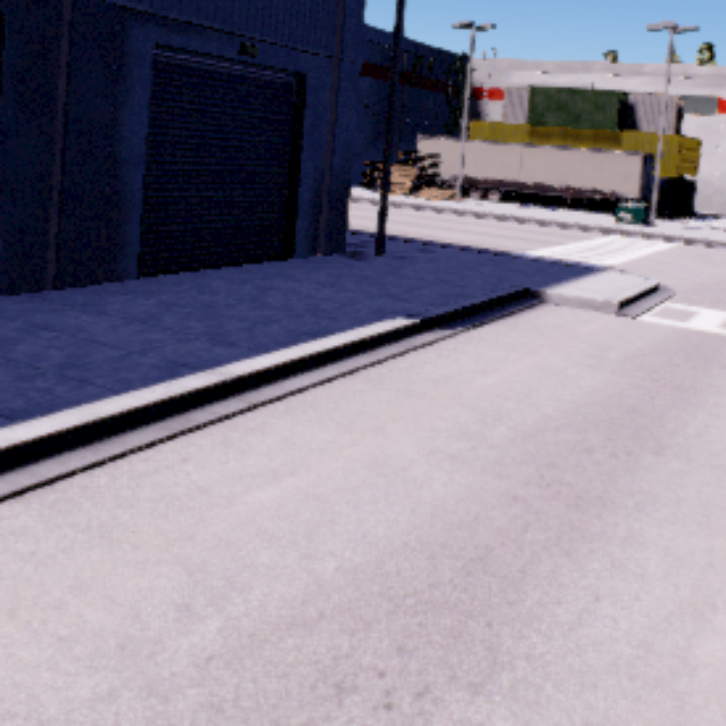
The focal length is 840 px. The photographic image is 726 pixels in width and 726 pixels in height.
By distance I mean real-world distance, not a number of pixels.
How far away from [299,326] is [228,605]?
7.39 metres

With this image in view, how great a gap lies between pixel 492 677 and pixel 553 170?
49.2 meters

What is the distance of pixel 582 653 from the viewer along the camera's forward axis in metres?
5.84

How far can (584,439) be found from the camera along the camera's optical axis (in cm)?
987

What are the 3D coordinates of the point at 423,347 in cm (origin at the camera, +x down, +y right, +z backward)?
(-34, 98, -1357)

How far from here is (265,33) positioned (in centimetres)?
1746

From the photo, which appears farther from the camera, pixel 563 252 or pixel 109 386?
pixel 563 252

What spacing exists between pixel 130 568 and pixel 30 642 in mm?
980

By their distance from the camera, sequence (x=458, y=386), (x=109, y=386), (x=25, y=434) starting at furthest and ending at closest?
(x=458, y=386)
(x=109, y=386)
(x=25, y=434)

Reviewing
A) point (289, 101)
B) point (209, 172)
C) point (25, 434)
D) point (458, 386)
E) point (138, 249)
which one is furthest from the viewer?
point (289, 101)

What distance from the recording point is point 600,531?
7579 mm

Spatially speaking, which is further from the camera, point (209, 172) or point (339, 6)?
point (339, 6)

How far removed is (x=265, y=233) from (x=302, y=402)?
32.8ft

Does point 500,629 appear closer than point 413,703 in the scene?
No

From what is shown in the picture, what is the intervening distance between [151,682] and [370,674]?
1.26 metres

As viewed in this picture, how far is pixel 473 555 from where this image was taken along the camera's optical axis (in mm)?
7007

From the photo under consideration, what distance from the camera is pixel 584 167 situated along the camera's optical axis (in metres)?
50.3

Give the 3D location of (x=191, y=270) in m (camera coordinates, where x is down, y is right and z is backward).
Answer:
(-2.04, -3.56, -17.77)

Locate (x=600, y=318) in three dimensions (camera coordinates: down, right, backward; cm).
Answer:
(-101, 489, -1723)

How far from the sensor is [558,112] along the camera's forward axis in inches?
2155

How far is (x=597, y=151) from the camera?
4964 centimetres

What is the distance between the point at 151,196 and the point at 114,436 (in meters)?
8.76

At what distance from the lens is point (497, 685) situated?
5.47m
